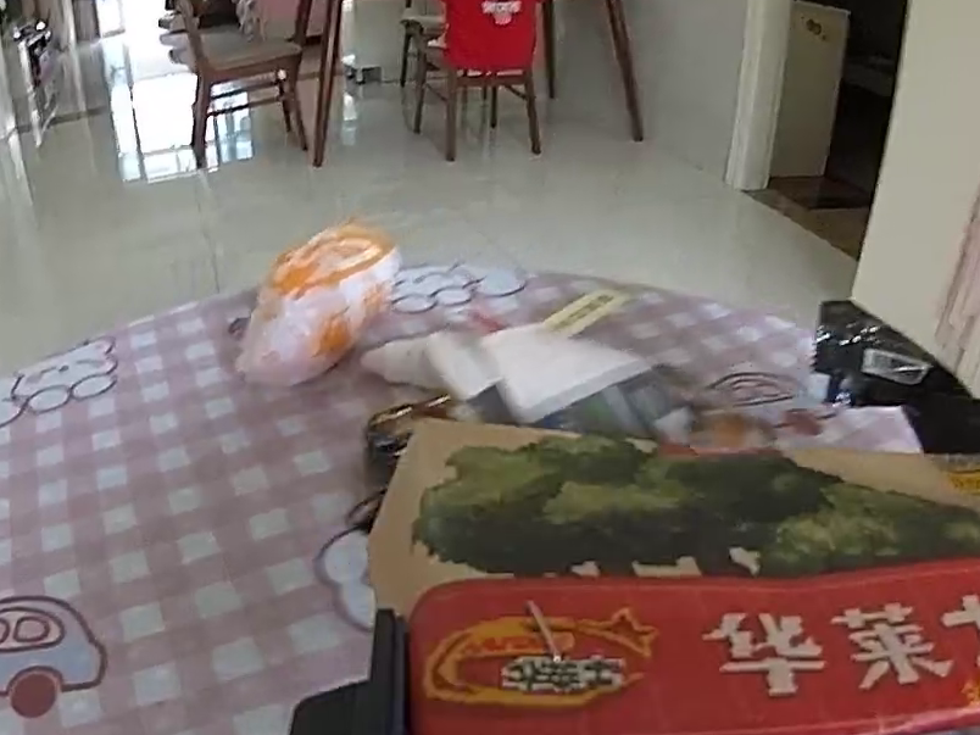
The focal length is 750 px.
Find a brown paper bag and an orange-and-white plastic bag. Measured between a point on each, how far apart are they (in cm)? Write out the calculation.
Brown paper bag: pixel (773, 603), depth ~ 10.6 cm
Orange-and-white plastic bag: pixel (316, 305), depth ~ 27.6 cm
Gap across the image ~ 12.0 cm
Depth gap = 27.6 - 10.6 = 17.0 cm
Distance = sqrt(gap across the image**2 + depth gap**2) = sqrt(12.0**2 + 17.0**2) = 20.8 cm
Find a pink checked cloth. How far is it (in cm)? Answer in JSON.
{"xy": [42, 555], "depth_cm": 23.5}
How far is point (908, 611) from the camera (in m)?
0.103
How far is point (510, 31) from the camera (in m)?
2.407
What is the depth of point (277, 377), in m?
0.285
